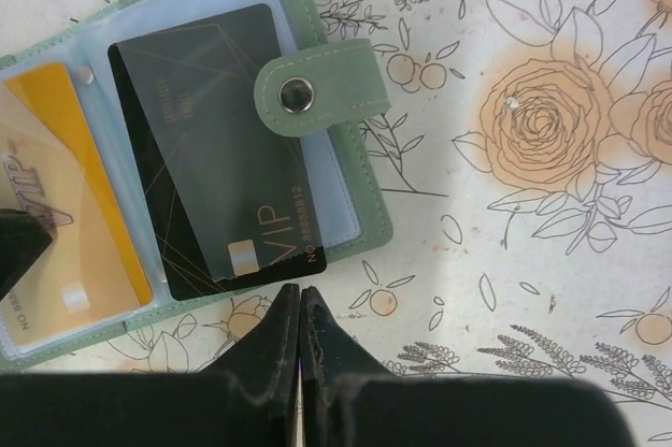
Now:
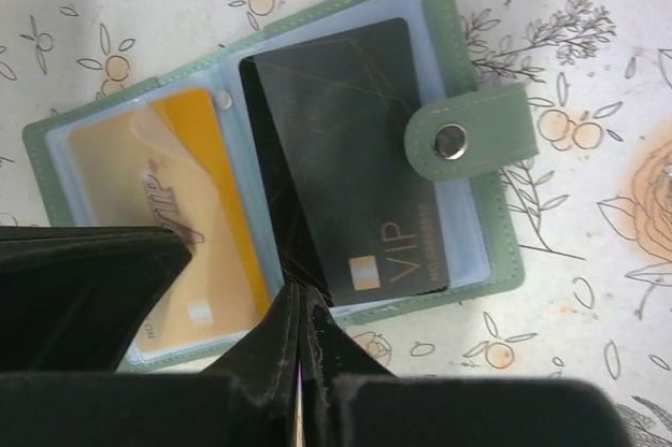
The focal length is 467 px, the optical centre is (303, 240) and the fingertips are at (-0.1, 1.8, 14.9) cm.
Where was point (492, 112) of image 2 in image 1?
[335, 62]
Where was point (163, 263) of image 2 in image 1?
[17, 244]
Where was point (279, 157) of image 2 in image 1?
[150, 143]
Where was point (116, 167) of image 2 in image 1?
out of view
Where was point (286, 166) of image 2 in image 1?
[158, 151]
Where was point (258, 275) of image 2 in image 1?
[133, 256]
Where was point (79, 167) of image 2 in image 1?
out of view
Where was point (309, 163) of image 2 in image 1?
[182, 149]
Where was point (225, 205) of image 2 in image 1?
[91, 183]
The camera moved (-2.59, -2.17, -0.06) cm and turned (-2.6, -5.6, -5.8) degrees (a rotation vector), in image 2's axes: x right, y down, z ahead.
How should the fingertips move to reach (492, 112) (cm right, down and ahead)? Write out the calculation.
Same point in image 1: (335, 62)
Lens distortion: small
With the camera's turn undone = (335, 62) rotated by (2.6, 5.6, 5.8) degrees = (402, 41)
Disparity in x = 402 - 492 = -90 px
Pixels from centre = 402 - 303 = 99 px
Depth = (focal length × move right - pixels from centre × move ahead) / disparity = (467 × (-2.59) - 99 × (-0.06)) / (-90) = (-1209.53 - (-5.94)) / (-90) = -1203.59 / (-90) = 13.4 cm
Right of the camera = (x - centre x) × depth / focal length = (492 - 303) × 13.4 / 467 = 5.4 cm
Down from the camera = (y - centre y) × depth / focal length = (112 - 240) × 13.4 / 467 = -3.7 cm
From the fingertips = (right, down, depth) - fingertips = (5.4, -3.7, 13.4) - (-0.1, 1.8, 14.9) = (5.5, -5.5, -1.5) cm
Between the fingers? no
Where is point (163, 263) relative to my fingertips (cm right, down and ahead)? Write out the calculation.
Same point in image 1: (17, 244)
Lens distortion: small
With the camera's turn undone = (17, 244) rotated by (2.6, 5.6, 5.8) degrees = (78, 198)
Disparity in x = 78 - 163 = -85 px
Pixels from centre = 78 - 303 = -225 px
Depth = (focal length × move right - pixels from centre × move ahead) / disparity = (467 × (-2.59) - (-225) × (-0.06)) / (-85) = (-1209.53 - 13.5) / (-85) = -1223.03 / (-85) = 14.4 cm
Right of the camera = (x - centre x) × depth / focal length = (163 - 303) × 14.4 / 467 = -4.3 cm
Down from the camera = (y - centre y) × depth / focal length = (263 - 240) × 14.4 / 467 = 0.7 cm
From the fingertips = (right, down, depth) - fingertips = (-4.3, 0.7, 14.4) - (-0.1, 1.8, 14.9) = (-4.2, -1.1, -0.5) cm
Between the fingers? maybe
